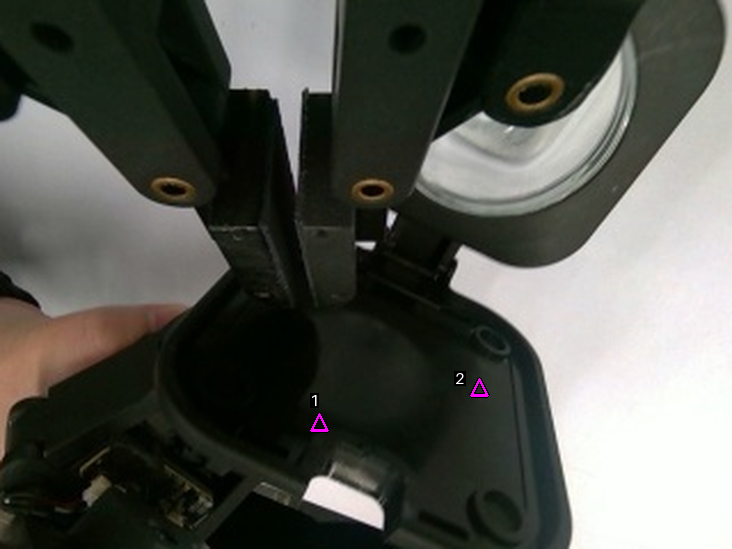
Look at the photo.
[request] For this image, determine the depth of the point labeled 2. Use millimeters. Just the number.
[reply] 117
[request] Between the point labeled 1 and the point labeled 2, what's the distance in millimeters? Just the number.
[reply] 40
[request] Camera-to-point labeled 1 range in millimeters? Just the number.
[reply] 100
